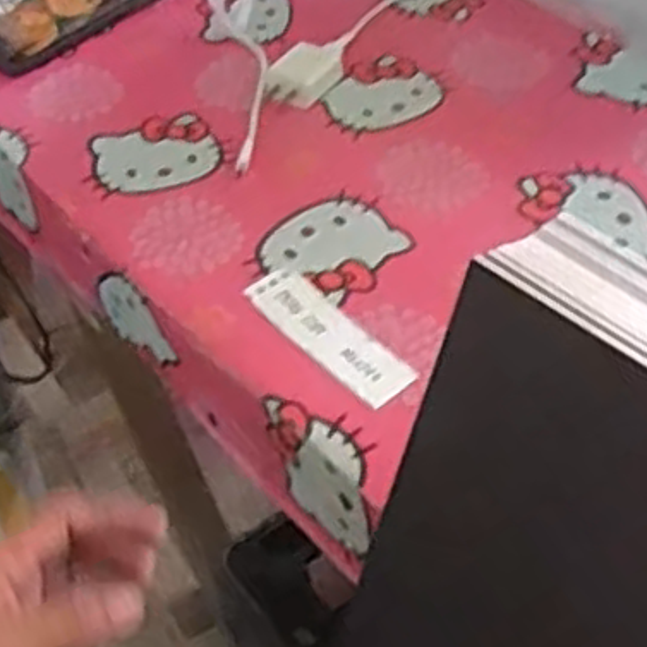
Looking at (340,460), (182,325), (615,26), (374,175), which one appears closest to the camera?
(340,460)

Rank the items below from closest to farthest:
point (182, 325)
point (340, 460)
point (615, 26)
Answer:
point (340, 460)
point (182, 325)
point (615, 26)

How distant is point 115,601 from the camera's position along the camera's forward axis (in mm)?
405

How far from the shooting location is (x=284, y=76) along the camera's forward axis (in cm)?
68.1

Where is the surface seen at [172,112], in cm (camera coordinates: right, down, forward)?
(-9.9, -13.9, 68.5)

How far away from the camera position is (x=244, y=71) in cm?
70.6

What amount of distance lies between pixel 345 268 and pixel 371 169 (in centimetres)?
8.9

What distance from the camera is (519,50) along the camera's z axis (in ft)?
2.354

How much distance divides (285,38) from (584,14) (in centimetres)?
20.9

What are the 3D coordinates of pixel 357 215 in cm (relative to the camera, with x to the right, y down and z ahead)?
(2.0, -6.3, 61.2)

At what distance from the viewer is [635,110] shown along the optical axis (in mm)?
669

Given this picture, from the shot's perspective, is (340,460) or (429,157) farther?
(429,157)

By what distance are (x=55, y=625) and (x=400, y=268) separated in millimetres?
271

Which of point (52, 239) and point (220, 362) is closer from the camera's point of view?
point (220, 362)

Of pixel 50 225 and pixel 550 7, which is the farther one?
pixel 550 7

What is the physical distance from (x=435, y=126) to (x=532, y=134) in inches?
2.42

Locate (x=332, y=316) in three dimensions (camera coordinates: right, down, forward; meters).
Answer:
(0.004, -0.004, 0.555)

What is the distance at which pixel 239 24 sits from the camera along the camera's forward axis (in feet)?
2.453

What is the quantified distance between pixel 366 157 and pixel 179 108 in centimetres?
13.2

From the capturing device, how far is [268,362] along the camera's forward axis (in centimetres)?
53.7

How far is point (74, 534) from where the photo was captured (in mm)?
433

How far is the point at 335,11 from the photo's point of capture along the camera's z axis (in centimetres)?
75.7

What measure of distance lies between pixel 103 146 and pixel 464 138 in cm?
22.9
